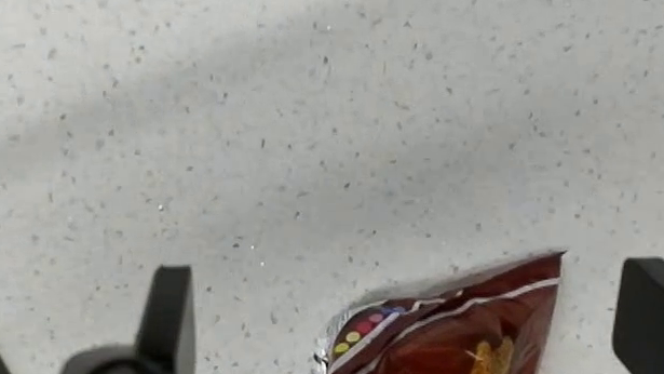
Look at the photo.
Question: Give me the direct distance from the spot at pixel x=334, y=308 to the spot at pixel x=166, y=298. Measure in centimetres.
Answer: 19.9

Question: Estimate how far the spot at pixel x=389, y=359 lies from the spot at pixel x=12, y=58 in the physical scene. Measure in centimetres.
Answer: 17.4

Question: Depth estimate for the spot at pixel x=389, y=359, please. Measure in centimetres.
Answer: 28.6

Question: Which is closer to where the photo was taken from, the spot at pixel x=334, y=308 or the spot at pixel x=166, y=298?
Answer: spot at pixel x=166, y=298

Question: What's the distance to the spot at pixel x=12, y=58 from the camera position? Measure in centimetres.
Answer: 27.7

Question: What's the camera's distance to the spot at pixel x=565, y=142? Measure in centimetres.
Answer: 34.1

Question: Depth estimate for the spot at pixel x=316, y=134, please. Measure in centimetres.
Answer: 31.3

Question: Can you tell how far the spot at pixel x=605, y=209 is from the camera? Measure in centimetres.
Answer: 35.5

